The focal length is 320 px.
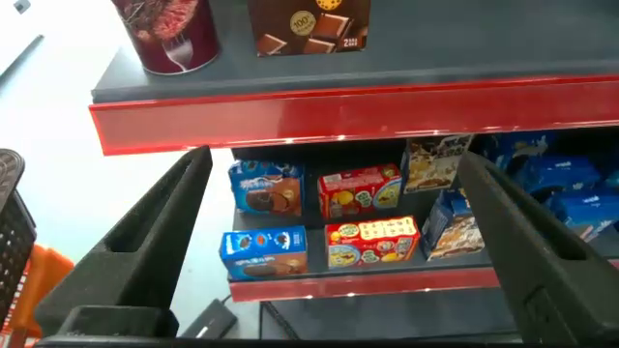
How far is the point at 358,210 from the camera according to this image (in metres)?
0.62

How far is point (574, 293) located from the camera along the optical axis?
0.231 feet

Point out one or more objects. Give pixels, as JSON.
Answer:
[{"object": "black mesh basket", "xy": [12, 232]}]

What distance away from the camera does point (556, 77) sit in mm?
237

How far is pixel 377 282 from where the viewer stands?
57.0cm

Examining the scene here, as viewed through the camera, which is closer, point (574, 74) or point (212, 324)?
point (574, 74)

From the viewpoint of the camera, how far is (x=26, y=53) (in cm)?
198.2

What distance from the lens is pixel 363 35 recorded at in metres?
0.26

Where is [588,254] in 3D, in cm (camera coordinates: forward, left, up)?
(7.9, -7.0, -1.9)

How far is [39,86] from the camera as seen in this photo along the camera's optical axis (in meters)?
1.81

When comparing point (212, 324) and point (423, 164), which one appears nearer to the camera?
point (423, 164)

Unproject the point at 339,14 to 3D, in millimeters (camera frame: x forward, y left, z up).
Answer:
(240, -22, 124)

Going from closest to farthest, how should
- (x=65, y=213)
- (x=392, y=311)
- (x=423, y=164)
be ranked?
(x=423, y=164)
(x=392, y=311)
(x=65, y=213)

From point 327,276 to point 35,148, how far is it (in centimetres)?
172.4

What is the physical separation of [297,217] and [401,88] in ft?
1.42

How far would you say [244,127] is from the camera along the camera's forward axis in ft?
0.82

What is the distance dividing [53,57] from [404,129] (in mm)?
2502

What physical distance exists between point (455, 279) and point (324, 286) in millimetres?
238
